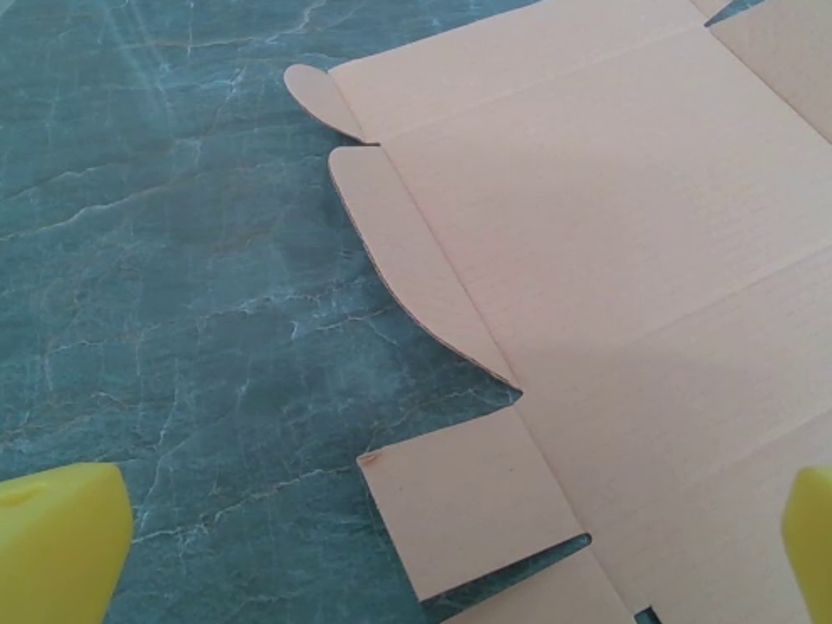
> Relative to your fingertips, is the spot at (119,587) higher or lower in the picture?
lower
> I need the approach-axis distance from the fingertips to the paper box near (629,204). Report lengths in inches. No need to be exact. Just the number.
5
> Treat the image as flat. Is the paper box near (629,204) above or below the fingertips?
above
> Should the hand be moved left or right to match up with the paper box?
right
